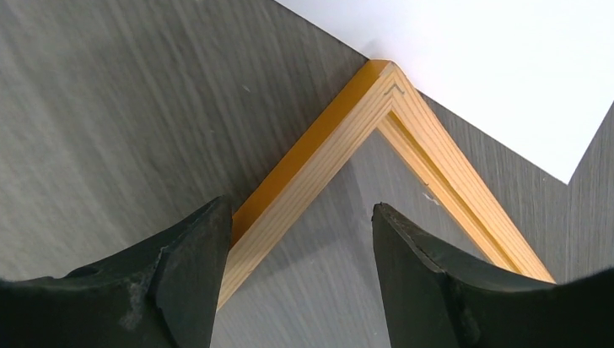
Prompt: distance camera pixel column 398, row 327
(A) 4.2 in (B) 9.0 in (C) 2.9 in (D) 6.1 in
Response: A

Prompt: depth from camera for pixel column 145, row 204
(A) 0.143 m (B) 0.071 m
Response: A

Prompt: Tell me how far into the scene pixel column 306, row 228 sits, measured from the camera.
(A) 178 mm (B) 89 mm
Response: A

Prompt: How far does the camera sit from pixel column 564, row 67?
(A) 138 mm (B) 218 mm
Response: B

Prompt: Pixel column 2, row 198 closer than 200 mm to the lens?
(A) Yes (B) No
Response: A

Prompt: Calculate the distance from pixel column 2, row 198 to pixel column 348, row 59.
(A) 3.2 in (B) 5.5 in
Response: B

